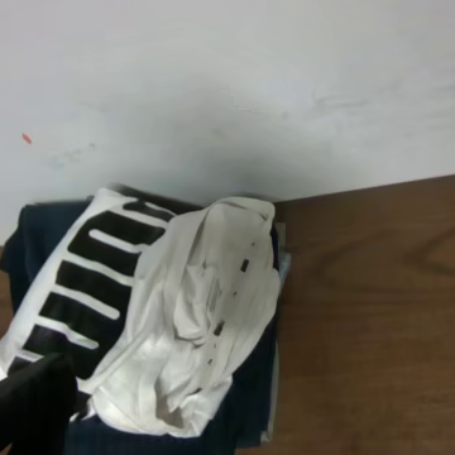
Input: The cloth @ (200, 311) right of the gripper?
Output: No
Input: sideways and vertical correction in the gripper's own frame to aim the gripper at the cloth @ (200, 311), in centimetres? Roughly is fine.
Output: 6 to the left, 13 down
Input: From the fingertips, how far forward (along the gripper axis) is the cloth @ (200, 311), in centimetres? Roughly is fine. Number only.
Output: 19
